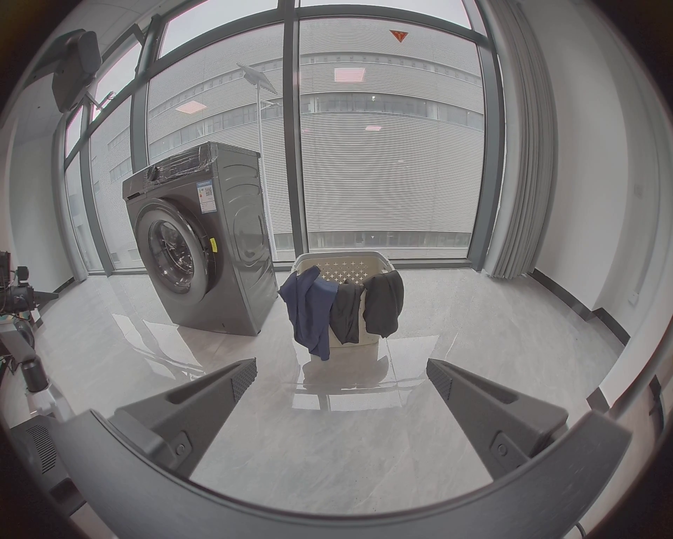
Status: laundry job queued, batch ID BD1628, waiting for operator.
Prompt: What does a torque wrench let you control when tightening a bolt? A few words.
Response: The tightening torque applied

Prompt: distance from camera to the point at <330, 321> (cm)?
Response: 61.8 cm.

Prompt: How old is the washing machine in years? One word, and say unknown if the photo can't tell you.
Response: Unknown

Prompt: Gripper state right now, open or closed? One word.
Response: Open

Prompt: Could you tell me how far apart the blue garment at <308, 309> and the laundry basket at <344, 265> really are (cm)?
Response: ~32.3 cm

Prompt: distance the point at <467, 235> and the point at <238, 199>
I need it in cm.
Response: Roughly 168.2 cm in a straight line.

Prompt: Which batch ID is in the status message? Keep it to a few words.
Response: Batch ID BD1628

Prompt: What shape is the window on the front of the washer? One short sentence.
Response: It is round.

Prompt: The point at <247, 346> and the point at <330, 321>: distance (cm)?
Response: The distance is about 44.7 cm.

